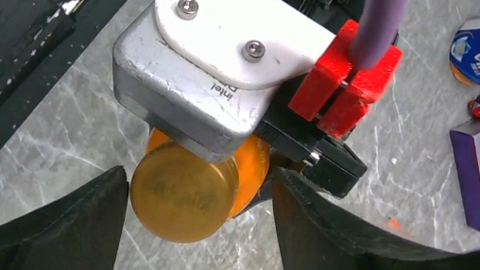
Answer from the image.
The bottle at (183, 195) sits 1.5 cm from the gripper's fingertips.
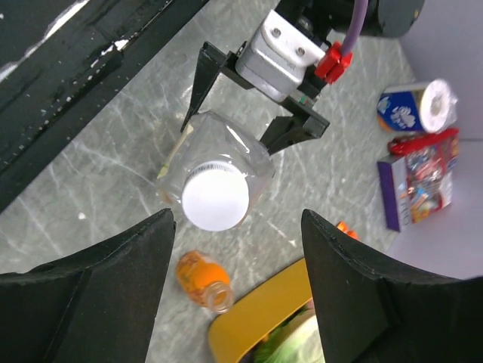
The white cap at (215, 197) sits 2.6 cm from the gripper's fingertips.
